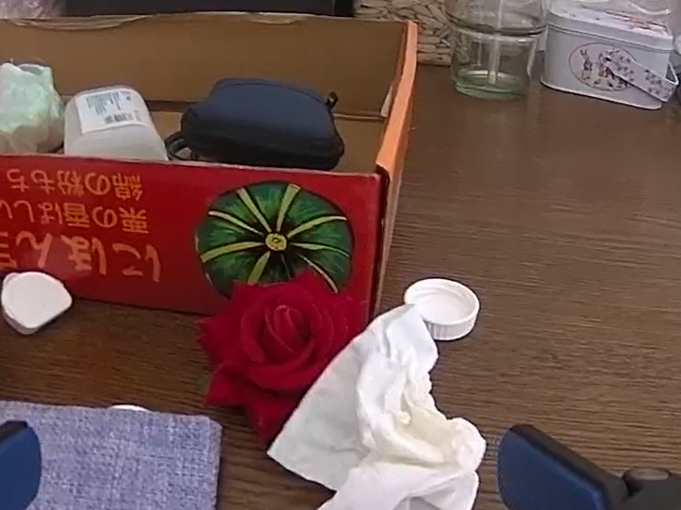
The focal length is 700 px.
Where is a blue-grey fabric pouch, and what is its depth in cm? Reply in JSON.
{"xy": [106, 498], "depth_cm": 19.6}
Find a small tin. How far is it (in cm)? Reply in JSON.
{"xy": [606, 47], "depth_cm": 49.6}
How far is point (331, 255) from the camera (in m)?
0.26
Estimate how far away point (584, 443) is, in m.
0.22
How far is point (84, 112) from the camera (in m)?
0.31
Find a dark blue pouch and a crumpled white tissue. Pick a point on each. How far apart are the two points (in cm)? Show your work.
Dark blue pouch: pixel (266, 130), depth ≈ 30.0 cm
Crumpled white tissue: pixel (384, 432), depth ≈ 20.3 cm
Gap across the image ≈ 11.3 cm
Depth gap = 30.0 − 20.3 = 9.7 cm
Total distance = √(gap across the image² + depth gap²) = √(11.3² + 9.7²) = 14.9 cm
